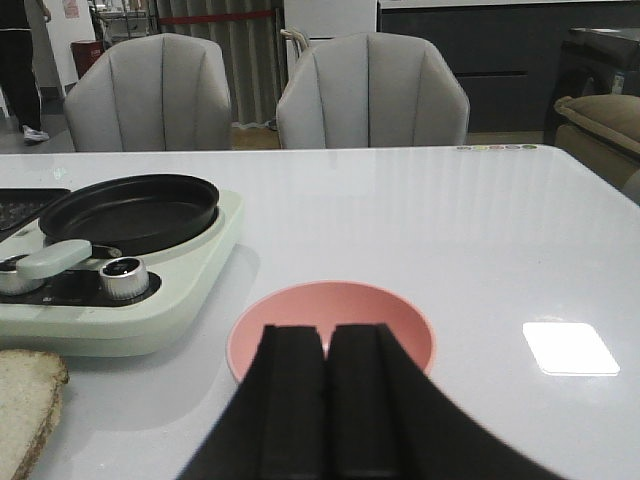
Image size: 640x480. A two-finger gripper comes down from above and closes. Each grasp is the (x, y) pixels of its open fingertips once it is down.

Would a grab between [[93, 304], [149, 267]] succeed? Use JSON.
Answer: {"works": true}

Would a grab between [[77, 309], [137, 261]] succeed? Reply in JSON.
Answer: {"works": true}

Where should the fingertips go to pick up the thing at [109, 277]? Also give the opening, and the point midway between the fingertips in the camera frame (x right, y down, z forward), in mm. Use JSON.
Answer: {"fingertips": [[87, 294], [162, 276]], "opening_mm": 55, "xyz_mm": [-148, 44, 383]}

